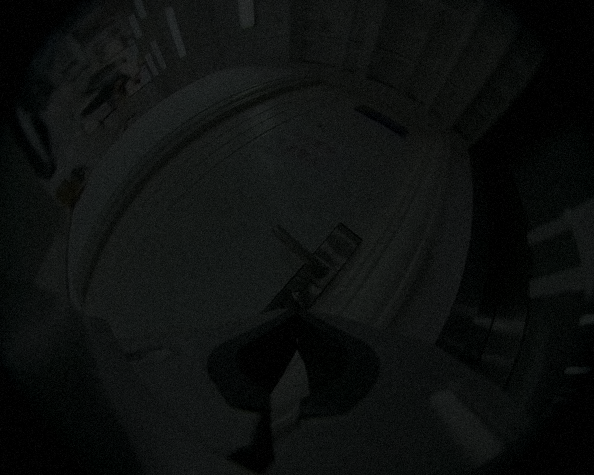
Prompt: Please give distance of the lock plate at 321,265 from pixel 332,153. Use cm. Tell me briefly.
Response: Around 37.0 centimeters, point to point.

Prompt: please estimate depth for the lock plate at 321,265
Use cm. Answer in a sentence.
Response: The depth is 24.1 centimeters.

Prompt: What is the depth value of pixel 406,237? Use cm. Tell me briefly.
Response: 27.0 centimeters from the camera.

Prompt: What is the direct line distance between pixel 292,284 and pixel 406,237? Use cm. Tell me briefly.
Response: Best guess: 27.4 centimeters.

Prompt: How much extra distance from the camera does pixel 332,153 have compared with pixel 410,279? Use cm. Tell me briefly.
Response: Looks like 17.7 centimeters.

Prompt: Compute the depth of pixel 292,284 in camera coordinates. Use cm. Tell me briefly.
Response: About 28.1 centimeters from the camera.

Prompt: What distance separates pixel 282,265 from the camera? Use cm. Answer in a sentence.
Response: It's roughly 30.0 centimeters from the lens.

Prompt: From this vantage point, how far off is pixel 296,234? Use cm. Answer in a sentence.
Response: Pixel 296,234 sits about 32.2 centimeters away.

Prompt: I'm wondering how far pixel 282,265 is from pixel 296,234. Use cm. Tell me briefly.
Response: 7.9 centimeters or so.

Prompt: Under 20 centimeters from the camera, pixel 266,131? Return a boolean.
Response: False

